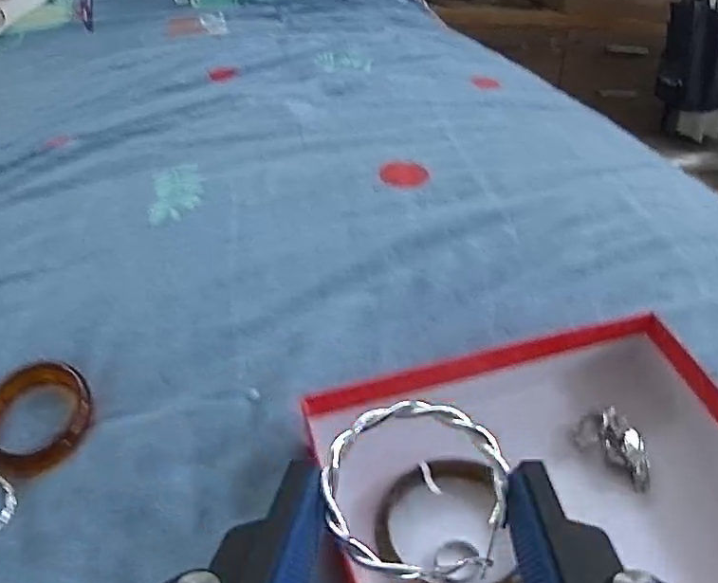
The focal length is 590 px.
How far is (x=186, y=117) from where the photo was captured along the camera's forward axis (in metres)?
0.64

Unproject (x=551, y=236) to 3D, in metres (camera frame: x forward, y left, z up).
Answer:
(0.420, -0.144, 0.042)

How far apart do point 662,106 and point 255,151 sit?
172.6 centimetres

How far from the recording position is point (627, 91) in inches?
66.68

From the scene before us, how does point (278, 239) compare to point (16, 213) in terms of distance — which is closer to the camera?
point (278, 239)

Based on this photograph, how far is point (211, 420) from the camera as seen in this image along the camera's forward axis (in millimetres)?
295

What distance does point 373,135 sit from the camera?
58.1cm

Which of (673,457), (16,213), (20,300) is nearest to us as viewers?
(673,457)

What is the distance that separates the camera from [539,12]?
4.948 ft

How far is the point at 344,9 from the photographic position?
1.11 m

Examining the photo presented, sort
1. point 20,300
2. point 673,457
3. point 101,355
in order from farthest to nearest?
1. point 20,300
2. point 101,355
3. point 673,457

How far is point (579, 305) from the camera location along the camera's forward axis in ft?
1.19

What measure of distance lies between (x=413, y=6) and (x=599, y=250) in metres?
0.98

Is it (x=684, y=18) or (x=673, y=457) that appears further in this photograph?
(x=684, y=18)

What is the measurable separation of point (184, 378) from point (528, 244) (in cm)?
25.8

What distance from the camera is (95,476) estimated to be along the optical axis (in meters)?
0.27

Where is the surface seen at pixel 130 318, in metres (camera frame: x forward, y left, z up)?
(0.362, 0.150, -0.016)

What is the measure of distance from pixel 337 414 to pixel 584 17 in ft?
5.46

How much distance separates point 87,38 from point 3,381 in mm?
965

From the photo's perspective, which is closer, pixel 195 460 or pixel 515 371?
pixel 195 460

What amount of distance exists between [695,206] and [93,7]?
4.127 feet

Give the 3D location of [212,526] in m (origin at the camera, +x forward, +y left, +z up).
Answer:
(0.247, 0.069, -0.106)

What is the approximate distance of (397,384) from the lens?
0.909 feet
